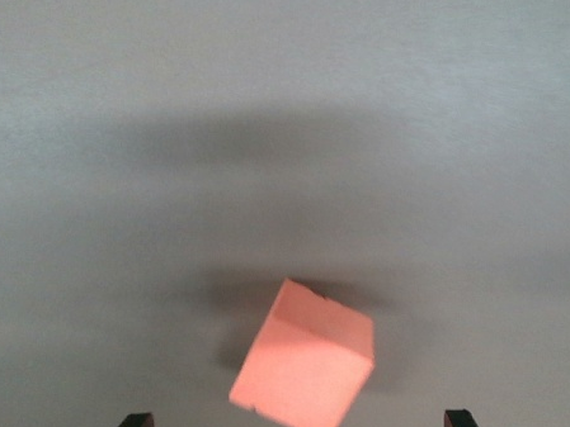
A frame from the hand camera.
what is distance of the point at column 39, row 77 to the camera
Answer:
326 mm
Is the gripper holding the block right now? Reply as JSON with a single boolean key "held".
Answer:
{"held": false}
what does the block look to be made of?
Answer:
Foam, by the look of it
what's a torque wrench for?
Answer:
Tightening fasteners to a set torque
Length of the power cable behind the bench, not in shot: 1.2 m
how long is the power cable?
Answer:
The power cable is 1.2 m long.
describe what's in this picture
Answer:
A coral-coloured block with small nicks in its edges sits on a plain grey surface, with two dark tips, likely the gripper's, at the bottom edge of the frame.
